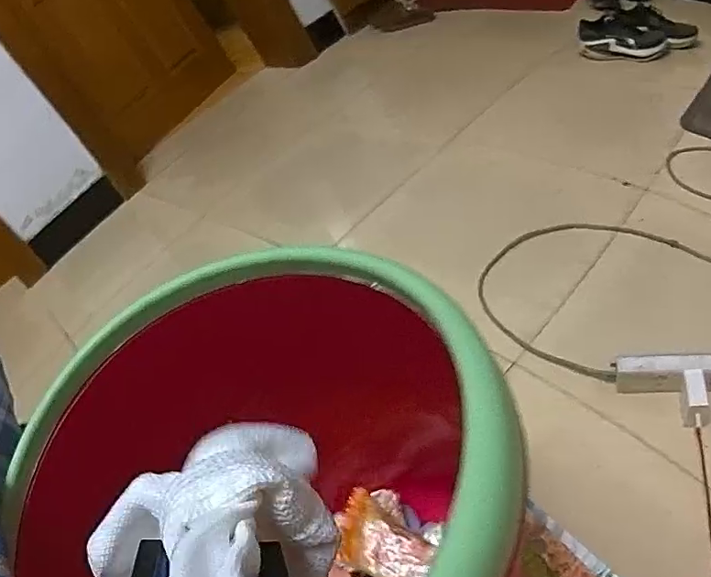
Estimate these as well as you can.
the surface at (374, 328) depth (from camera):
0.260 metres.
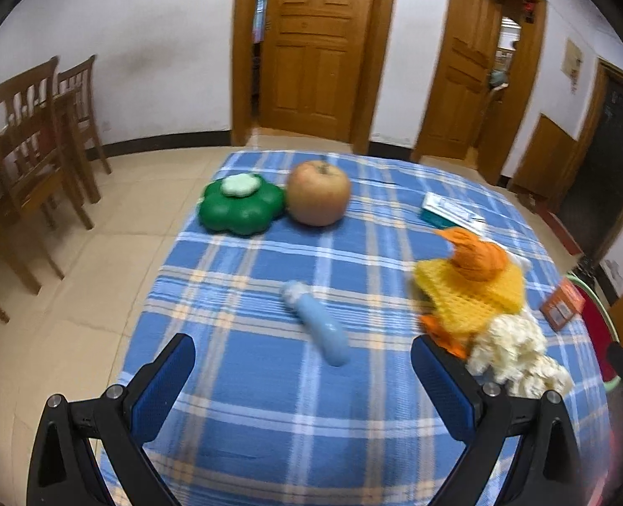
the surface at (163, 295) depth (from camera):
0.185 metres.
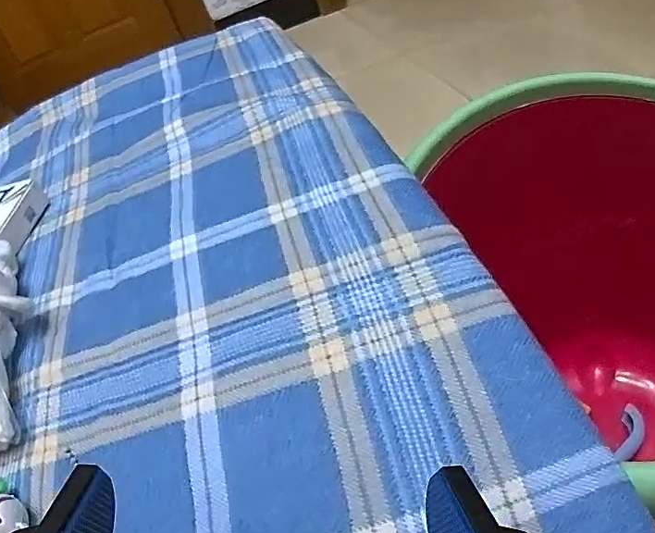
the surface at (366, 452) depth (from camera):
0.164 metres.
